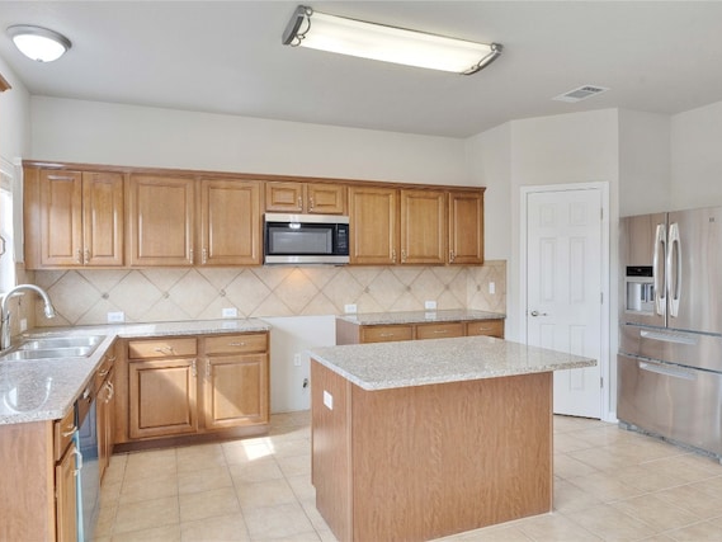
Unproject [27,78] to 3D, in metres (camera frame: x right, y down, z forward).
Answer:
(-2.41, -1.39, 3.30)

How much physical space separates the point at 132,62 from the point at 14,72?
91cm

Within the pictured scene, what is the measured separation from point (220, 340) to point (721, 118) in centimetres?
449

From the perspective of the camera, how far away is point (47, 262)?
3.38 m

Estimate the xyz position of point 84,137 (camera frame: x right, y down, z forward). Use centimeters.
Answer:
(-227, -109, 377)

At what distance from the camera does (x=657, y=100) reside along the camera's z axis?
4.02m

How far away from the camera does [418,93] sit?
3.75m

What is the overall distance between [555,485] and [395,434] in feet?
4.55

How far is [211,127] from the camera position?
4.15 m

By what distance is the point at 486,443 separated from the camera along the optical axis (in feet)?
7.97

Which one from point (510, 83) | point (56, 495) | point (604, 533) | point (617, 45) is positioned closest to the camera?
point (56, 495)

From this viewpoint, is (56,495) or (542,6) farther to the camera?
(542,6)

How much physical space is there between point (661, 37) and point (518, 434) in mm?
2489

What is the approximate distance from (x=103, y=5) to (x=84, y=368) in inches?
72.9

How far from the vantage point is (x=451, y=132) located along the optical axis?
4.90 metres

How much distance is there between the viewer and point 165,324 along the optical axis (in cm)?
382

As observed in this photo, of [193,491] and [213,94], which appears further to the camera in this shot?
[213,94]

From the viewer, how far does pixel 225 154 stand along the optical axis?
420 cm

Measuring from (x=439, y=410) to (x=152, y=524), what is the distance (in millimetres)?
1635

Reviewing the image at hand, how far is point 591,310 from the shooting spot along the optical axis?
4221mm

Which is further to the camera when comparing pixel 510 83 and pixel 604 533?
pixel 510 83

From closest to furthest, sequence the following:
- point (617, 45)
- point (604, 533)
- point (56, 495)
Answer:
1. point (56, 495)
2. point (604, 533)
3. point (617, 45)

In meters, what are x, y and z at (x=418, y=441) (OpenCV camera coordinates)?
(0.27, 0.82, 2.28)
